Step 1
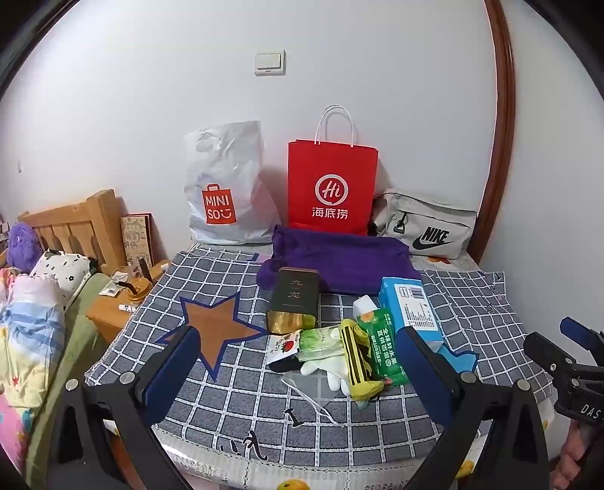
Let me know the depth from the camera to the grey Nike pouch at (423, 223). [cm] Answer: ~58.0 cm.
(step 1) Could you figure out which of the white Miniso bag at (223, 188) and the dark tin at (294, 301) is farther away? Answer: The white Miniso bag.
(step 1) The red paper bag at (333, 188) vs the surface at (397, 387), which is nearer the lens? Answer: The surface at (397, 387).
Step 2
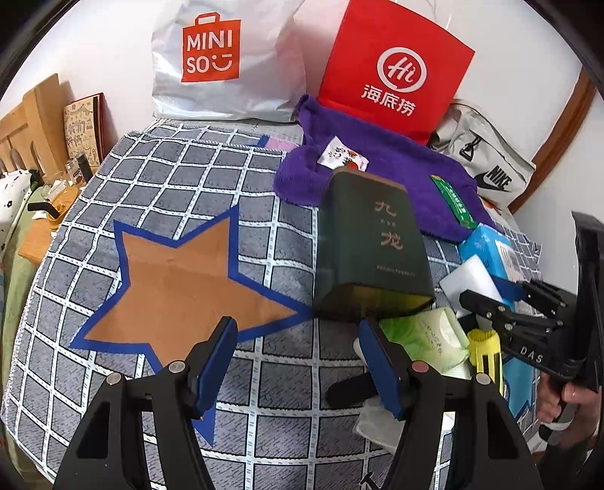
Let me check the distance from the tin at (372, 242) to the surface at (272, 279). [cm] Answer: ~8.4 cm.
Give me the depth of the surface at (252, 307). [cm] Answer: ~17.1 cm.
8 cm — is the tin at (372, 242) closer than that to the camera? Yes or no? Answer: No.
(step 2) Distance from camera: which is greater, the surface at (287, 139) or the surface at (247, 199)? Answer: The surface at (287, 139).
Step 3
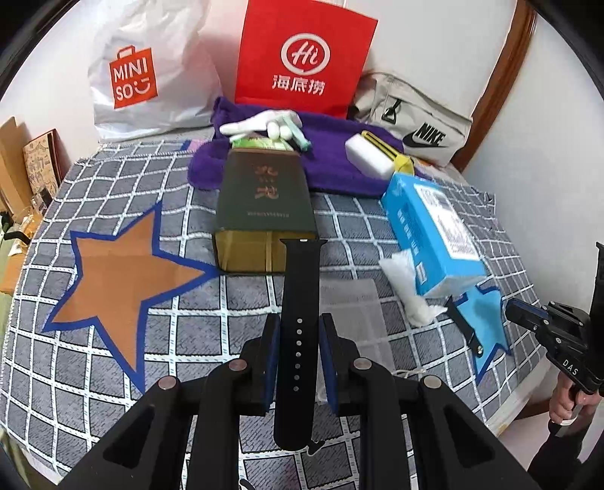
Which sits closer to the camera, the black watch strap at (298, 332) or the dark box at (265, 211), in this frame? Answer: The black watch strap.
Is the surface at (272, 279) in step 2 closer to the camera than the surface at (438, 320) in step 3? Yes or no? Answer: Yes.
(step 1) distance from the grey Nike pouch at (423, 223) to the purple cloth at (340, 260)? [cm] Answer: ~26.9 cm.
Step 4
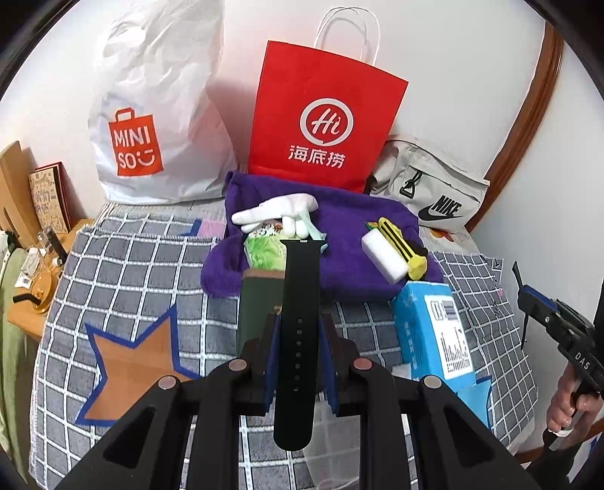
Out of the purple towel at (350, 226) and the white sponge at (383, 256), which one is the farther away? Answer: The purple towel.
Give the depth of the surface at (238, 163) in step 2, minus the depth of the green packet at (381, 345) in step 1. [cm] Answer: -6.2 cm.
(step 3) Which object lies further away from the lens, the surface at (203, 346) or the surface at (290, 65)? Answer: The surface at (290, 65).
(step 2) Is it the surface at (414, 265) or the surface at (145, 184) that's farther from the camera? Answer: The surface at (145, 184).
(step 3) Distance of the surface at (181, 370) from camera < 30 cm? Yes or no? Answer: Yes.
